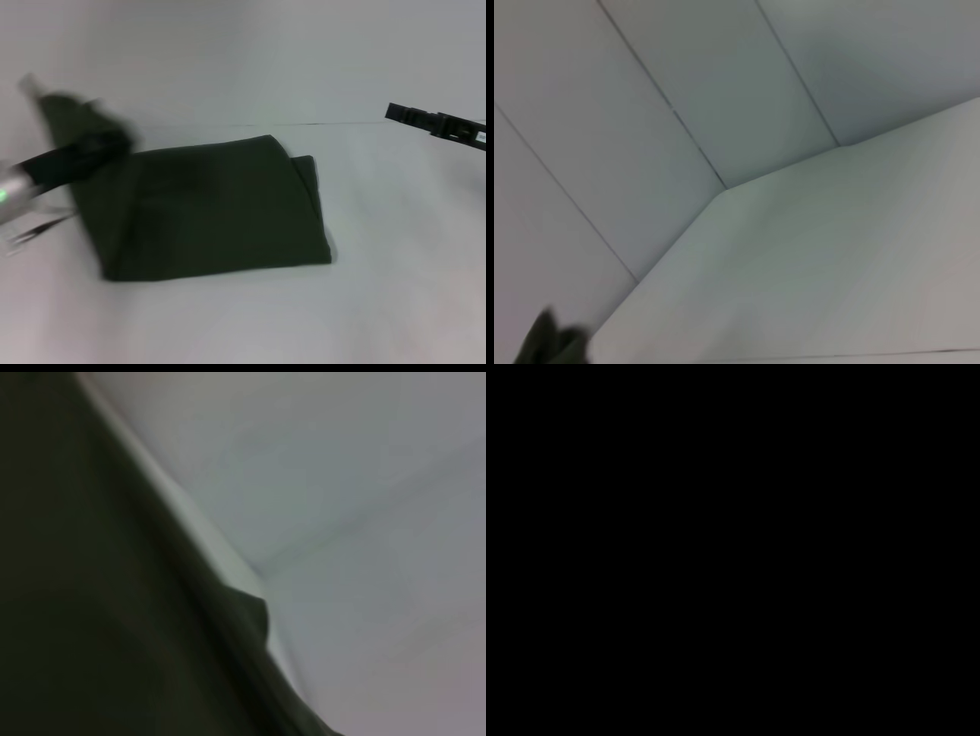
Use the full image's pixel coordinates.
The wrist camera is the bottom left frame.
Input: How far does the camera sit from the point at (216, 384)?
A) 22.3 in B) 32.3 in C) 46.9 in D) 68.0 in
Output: B)
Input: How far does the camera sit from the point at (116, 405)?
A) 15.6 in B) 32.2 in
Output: B)
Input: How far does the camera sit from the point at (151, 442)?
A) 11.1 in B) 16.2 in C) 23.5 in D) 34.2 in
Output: D)
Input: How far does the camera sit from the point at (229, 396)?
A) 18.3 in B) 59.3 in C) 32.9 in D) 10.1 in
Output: C)
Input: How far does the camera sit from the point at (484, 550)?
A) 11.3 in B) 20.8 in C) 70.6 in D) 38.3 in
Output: D)
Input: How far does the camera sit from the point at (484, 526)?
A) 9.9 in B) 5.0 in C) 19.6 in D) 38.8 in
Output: D)
